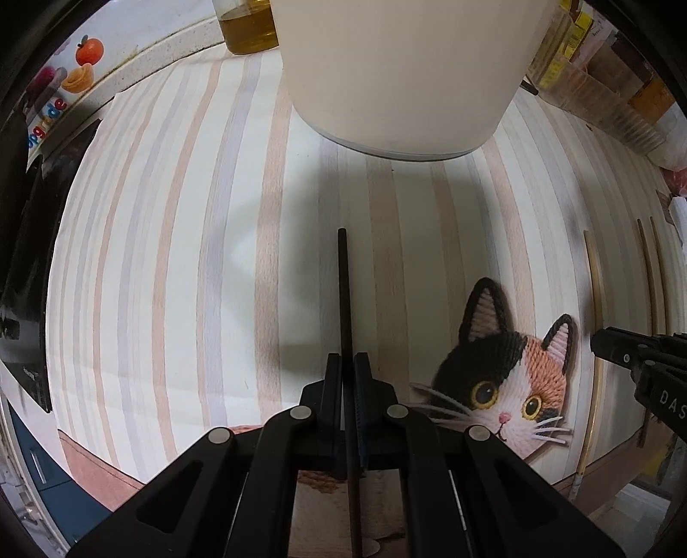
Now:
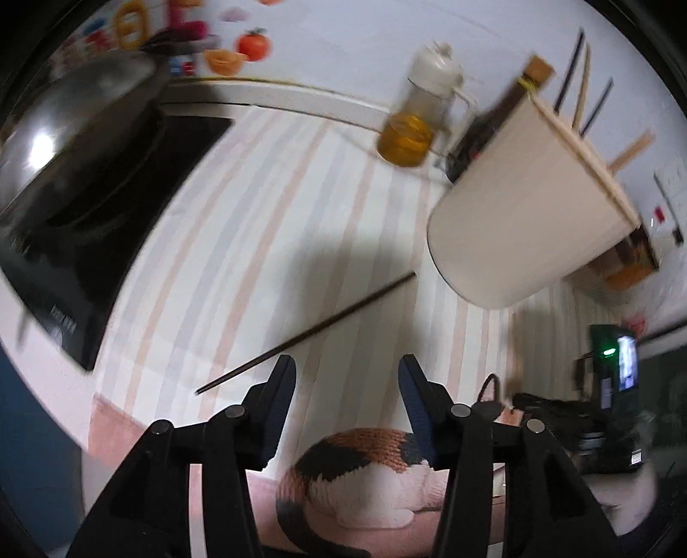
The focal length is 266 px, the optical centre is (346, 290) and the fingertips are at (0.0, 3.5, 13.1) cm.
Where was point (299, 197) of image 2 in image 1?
[139, 149]
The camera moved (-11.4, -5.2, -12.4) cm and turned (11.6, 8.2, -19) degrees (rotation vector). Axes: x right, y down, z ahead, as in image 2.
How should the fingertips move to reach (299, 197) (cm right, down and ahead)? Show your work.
In image 1: (139, 149)
Lens distortion: too large to triangulate
Depth by eye: about 29.1 cm
Right of the camera: about -5.5 cm
Down from the camera: about -10.8 cm
From the fingertips = (right, down, depth) - fingertips = (-5.5, -10.8, 29.1) - (0.0, 3.5, 13.1) = (-5.5, -14.3, 16.0) cm
Between the fingers? no
